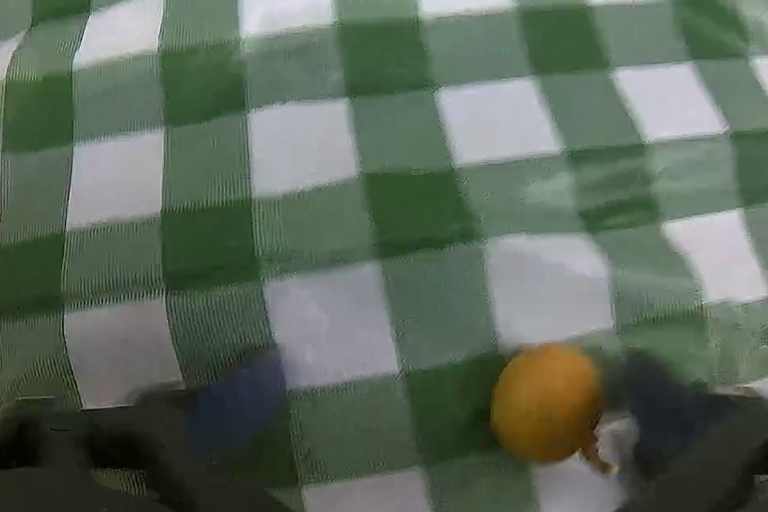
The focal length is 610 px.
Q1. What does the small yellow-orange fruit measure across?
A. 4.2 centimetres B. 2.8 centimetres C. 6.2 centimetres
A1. B

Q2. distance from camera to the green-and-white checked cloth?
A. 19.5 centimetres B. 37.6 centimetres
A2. A

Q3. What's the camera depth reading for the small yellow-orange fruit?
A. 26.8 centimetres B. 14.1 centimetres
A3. B

